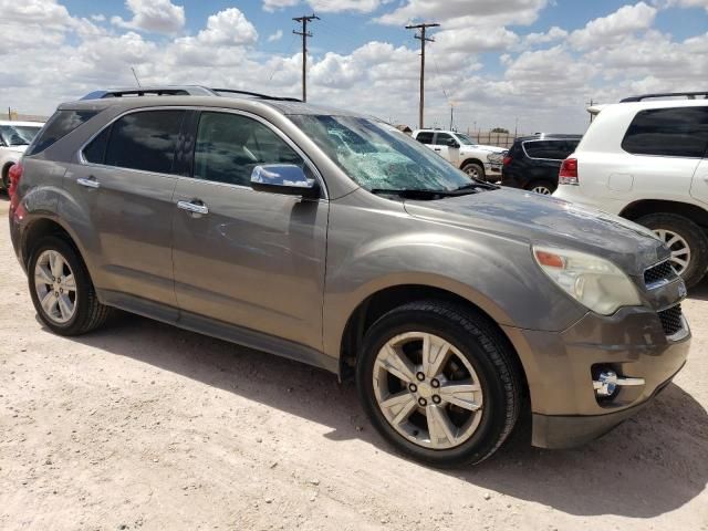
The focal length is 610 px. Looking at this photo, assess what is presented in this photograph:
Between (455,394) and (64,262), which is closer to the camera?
(455,394)

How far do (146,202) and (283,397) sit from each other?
1.50 metres

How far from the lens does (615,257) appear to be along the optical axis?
276 centimetres

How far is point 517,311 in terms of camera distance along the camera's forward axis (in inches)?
104

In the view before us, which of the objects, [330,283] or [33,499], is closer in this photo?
[33,499]

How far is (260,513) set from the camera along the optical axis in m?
2.59

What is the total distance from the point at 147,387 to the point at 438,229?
211 cm

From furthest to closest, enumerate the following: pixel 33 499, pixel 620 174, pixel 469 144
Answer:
pixel 469 144 > pixel 620 174 > pixel 33 499

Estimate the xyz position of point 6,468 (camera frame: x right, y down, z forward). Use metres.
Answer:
(-1.64, 0.96, 2.86)

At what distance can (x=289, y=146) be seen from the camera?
342 cm

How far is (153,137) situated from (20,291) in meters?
2.86

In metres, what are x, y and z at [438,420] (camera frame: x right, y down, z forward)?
(0.40, 0.74, 2.89)

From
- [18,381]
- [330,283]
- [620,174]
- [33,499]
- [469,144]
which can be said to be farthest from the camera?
[469,144]

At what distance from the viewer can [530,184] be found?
460 inches

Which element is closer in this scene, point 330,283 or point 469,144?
point 330,283

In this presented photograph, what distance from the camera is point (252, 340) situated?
3549 mm

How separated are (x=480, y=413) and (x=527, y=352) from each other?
1.20ft

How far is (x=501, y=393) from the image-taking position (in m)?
2.68

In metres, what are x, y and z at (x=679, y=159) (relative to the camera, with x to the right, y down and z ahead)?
(3.25, -1.05, 6.07)

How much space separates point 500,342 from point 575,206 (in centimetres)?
141

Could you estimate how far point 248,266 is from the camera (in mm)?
3424

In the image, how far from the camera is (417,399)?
2.96 metres

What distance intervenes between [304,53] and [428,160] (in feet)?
133
